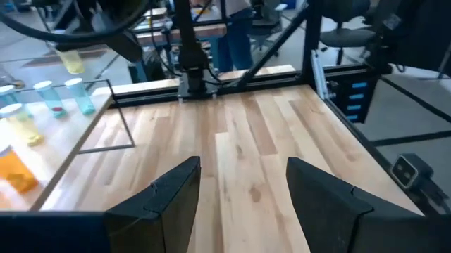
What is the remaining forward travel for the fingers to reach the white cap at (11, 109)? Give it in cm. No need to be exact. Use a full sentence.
The remaining forward travel before the fingers are even with the white cap at (11, 109) is 21 cm.
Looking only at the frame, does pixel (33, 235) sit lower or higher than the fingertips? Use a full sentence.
Pixel (33, 235) is lower in the frame.
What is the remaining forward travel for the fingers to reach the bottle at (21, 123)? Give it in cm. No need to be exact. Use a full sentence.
The remaining forward travel before the fingers are even with the bottle at (21, 123) is 22 cm.
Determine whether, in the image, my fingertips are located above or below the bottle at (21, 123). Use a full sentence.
The fingertips appear below the bottle at (21, 123) in the image.
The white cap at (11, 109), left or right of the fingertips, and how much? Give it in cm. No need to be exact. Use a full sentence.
Lining my fingers up with the white cap at (11, 109) takes a sideways move of 32 cm left.
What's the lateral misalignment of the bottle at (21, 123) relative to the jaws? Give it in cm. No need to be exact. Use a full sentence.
The lateral move that lines the hand up with the bottle at (21, 123) is 31 cm left.
